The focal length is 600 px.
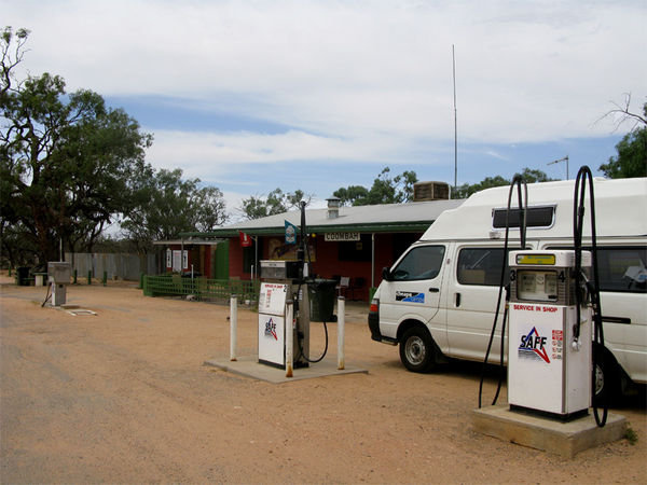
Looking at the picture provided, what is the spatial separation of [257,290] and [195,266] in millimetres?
12861

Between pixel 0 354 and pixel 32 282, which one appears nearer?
pixel 0 354

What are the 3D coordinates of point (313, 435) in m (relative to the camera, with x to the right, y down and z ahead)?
(-0.10, 1.85, 5.78)

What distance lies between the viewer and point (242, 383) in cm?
808

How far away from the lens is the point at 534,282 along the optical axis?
5688 millimetres

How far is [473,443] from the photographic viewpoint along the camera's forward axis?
5.59 meters

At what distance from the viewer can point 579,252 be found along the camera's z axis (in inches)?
210

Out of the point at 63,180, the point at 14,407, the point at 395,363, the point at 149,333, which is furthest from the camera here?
the point at 63,180

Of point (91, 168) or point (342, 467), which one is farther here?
point (91, 168)

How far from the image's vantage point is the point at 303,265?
29.1 feet

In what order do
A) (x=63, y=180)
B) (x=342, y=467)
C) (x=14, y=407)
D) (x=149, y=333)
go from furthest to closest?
1. (x=63, y=180)
2. (x=149, y=333)
3. (x=14, y=407)
4. (x=342, y=467)

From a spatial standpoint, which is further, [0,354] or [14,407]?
[0,354]

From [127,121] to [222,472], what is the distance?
105ft

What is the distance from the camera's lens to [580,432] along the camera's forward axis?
205 inches

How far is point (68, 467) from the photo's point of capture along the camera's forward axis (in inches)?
192

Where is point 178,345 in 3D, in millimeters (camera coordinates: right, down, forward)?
(-2785, 1977, 11609)

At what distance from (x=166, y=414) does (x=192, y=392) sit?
1.05m

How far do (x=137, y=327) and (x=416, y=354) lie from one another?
8007 mm

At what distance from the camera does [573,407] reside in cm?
546

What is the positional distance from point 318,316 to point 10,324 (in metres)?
7.51

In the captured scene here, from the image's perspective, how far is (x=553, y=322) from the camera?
549 centimetres

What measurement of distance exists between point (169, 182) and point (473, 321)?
39904 millimetres

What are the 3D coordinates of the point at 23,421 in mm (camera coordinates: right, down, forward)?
(-3054, 1826, 6148)
